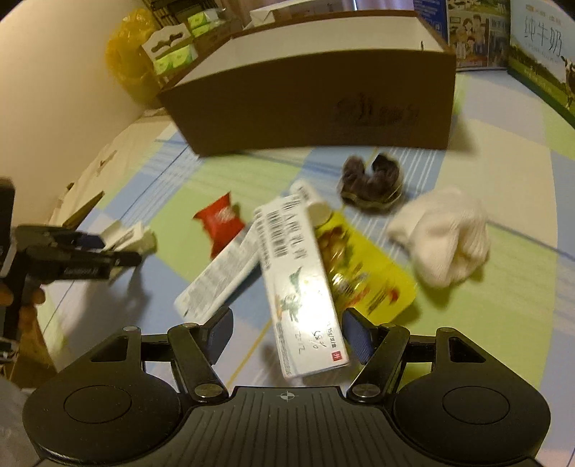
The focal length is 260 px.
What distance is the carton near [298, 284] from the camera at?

14.1 cm.

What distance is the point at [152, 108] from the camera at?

138.2 cm.

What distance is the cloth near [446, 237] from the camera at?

15.0 cm.

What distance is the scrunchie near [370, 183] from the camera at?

21.7 cm.

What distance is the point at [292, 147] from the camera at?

31.2 cm.

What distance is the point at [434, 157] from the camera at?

24.8 cm.

